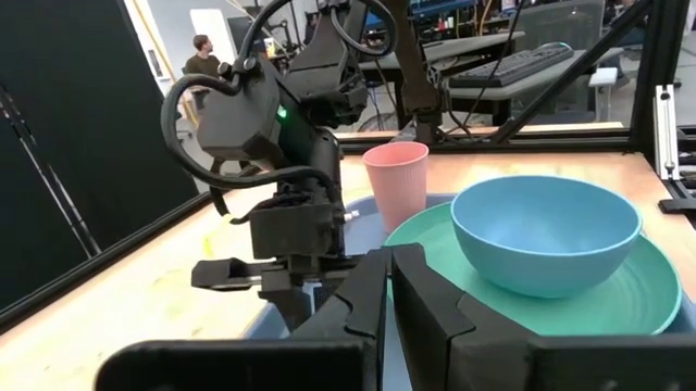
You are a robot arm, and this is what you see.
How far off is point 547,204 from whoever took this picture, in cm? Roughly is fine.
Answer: Around 35 centimeters.
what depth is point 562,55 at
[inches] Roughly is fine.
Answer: Around 42 inches.
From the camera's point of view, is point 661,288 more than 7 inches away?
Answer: Yes.
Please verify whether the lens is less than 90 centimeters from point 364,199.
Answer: Yes.
